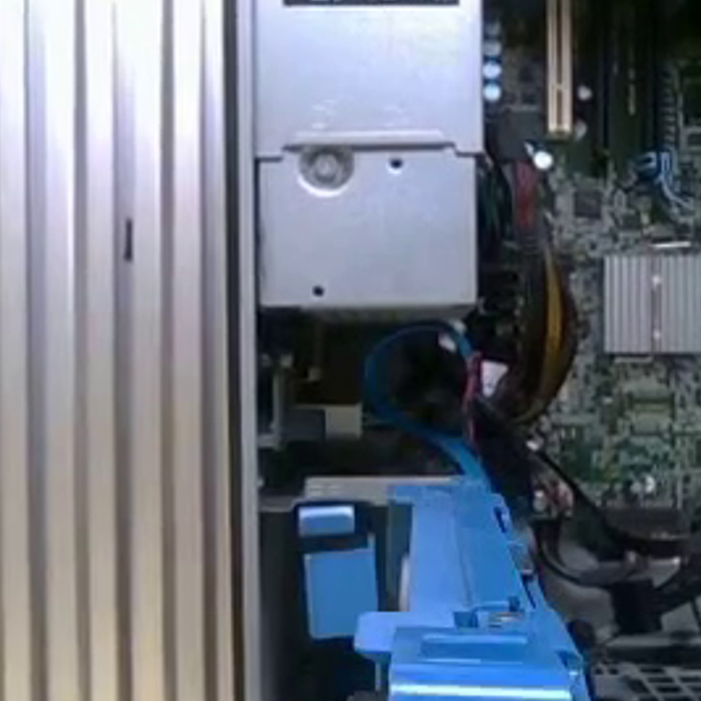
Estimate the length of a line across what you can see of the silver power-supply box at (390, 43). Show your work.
True span ~ 6.5 cm
Opposite edges: (250, 45), (478, 43)
Span in the image = sqrt((478 - 250)**2 + (45 - 43)**2) = 228 px
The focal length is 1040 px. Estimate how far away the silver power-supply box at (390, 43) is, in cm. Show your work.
Depth = focal length * true span / span in the image = 1040 * 6.5 / 228 = 29.6 cm
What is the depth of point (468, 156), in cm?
29.6
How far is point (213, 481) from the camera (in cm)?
46.5
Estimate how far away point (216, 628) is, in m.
0.468
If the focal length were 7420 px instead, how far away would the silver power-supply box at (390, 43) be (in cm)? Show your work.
Depth = focal length * true span / span in the image = 7420 * 6.5 / 228 = 211.5 cm
